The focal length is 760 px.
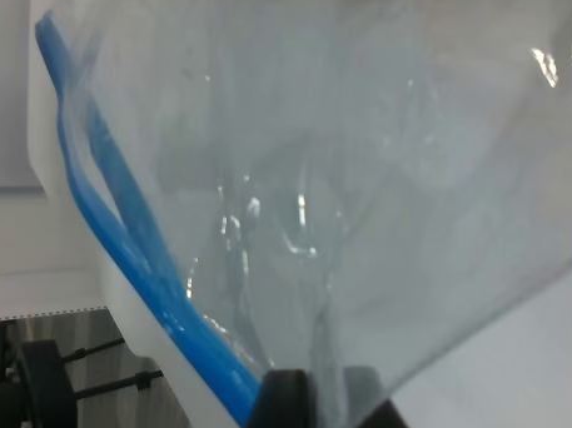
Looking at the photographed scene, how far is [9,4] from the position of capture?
787 millimetres

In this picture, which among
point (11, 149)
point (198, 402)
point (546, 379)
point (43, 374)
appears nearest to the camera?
point (546, 379)

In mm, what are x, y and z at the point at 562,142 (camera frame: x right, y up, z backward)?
(75, 20, -208)

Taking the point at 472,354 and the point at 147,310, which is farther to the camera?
the point at 147,310

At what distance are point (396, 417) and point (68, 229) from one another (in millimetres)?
613

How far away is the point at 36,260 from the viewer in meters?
1.43

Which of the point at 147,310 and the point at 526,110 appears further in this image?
the point at 147,310

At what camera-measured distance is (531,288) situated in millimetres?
212

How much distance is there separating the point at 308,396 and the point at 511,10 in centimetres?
15.7

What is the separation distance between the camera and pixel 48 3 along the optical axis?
0.70m

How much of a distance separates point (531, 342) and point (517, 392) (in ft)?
0.05

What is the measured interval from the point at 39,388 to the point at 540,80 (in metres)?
0.47

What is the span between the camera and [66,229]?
2.236 ft

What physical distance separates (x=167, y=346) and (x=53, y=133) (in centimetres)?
31.5

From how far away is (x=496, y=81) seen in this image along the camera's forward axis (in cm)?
22.8

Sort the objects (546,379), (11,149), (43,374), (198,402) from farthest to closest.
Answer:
(11,149) → (43,374) → (198,402) → (546,379)

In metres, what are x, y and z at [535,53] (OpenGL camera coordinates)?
(0.070, 0.045, -0.215)

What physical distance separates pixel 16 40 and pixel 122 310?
15.72 inches

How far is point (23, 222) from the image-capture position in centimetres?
136.6

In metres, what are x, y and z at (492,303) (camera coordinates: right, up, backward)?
(0.061, -0.027, -0.226)

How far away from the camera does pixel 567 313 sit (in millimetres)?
200

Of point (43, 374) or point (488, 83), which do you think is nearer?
point (488, 83)

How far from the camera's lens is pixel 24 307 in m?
1.47
